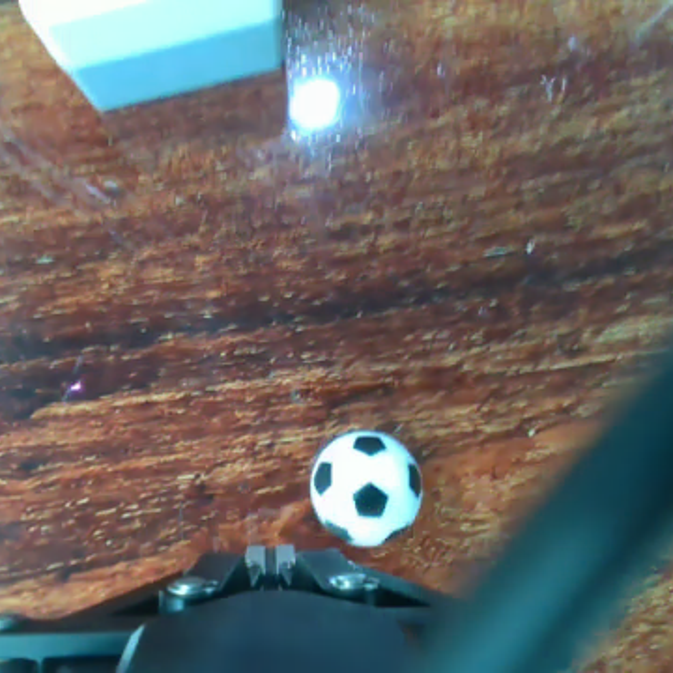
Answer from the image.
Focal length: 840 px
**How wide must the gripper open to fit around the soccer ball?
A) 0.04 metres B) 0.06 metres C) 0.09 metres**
A

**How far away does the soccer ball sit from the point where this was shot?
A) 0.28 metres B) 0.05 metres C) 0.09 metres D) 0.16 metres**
A

